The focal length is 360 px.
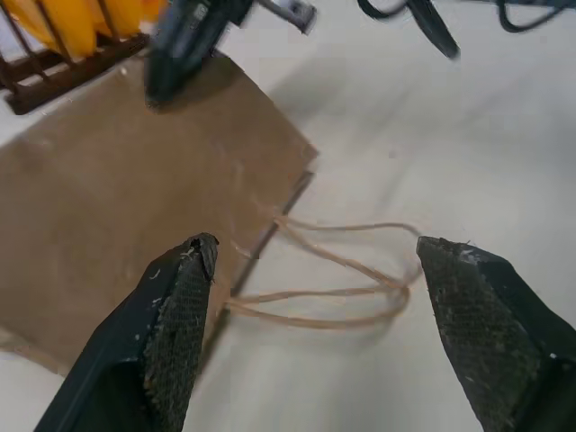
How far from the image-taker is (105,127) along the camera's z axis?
191mm

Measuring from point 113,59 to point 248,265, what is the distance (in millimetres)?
391

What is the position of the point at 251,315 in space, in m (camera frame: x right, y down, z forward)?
(-0.020, 0.055, 0.203)

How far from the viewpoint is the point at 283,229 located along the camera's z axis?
0.809 feet

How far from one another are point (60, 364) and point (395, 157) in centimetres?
25.7

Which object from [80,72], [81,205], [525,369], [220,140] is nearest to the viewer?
[525,369]

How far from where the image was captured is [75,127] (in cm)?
18.2

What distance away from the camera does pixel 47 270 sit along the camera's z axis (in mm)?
155

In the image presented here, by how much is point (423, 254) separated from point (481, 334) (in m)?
0.032

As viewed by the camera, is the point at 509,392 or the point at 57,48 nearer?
the point at 509,392

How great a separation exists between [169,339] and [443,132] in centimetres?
30.1

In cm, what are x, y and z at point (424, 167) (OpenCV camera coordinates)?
(10.8, -4.0, 27.6)

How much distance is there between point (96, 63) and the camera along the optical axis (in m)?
0.446

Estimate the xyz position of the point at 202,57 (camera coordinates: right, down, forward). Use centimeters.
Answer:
(-4.8, -9.3, 20.2)

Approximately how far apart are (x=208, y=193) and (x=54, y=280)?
0.309 feet

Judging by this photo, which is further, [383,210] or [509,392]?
[383,210]

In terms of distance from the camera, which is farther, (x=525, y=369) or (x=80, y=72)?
(x=80, y=72)

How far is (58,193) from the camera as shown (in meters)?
0.168

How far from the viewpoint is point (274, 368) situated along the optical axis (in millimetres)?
181

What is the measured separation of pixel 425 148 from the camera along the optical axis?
29.2cm

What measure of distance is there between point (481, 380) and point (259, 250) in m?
0.174

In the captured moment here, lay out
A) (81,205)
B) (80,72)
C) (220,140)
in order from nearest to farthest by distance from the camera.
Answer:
(81,205) → (220,140) → (80,72)

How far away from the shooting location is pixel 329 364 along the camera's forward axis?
0.180 metres
